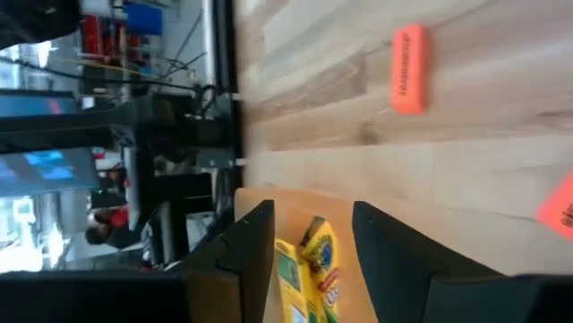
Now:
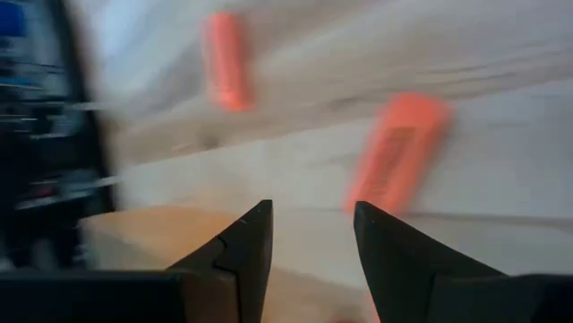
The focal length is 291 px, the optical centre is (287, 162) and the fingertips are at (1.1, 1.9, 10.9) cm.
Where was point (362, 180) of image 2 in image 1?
[571, 195]
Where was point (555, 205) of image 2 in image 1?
out of view
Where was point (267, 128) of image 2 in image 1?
[441, 133]
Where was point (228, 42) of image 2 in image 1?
[415, 52]
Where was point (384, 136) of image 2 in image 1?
out of view
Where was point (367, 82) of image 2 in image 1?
out of view
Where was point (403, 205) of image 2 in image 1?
out of view
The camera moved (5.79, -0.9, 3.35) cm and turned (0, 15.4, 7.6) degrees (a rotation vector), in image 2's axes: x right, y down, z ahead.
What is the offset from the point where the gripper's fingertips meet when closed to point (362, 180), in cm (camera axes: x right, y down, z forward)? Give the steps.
Match in image 1: (571, 195)
Lens distortion: small
Without the rotation = (571, 195) rotated by (0, -15.4, -7.6) degrees = (449, 163)
Parallax in x = 449 − 362 = 87 px
Pixels from centre = 449 − 287 = 162 px
Depth = (focal length × move right − pixels from centre × move ahead) / parallax = (291 × 5.79 − 162 × 3.35) / 87 = (1684.89 − 542.7) / 87 = 1142.19 / 87 = 13.1 cm
Right of the camera = (x − centre x) × depth / focal length = (362 − 287) × 13.1 / 291 = 3.4 cm
Down from the camera = (y − centre y) × depth / focal length = (180 − 162) × 13.1 / 291 = 0.8 cm
Offset = (right, down, depth) − fingertips = (3.4, 0.8, 13.1) − (1.1, 1.9, 10.9) = (2.3, -1.1, 2.2) cm
Between the fingers? no
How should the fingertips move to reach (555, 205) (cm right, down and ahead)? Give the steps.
Match in image 1: out of view, so can't triangulate
Depth ≈ 9.5 cm
Right of the camera = (x − centre x) × depth / focal length = (555 − 287) × 9.5 / 291 = 8.7 cm
Down from the camera = (y − centre y) × depth / focal length = (205 − 162) × 9.5 / 291 = 1.4 cm
Offset = (right, down, depth) − fingertips = (8.7, 1.4, 9.5) − (1.1, 1.9, 10.9) = (7.6, -0.5, -1.4) cm
Between the fingers? no
